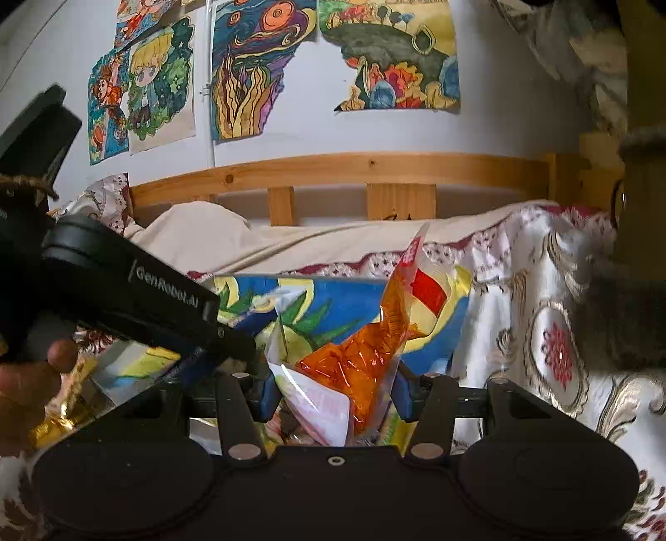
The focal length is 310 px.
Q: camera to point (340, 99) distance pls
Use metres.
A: About 0.519 m from the camera.
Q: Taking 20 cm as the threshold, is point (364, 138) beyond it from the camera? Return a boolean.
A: True
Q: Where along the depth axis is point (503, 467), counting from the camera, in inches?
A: Somewhere near 1.8 in.
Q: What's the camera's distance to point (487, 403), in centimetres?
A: 7.9 cm.
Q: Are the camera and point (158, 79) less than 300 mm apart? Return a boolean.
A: False
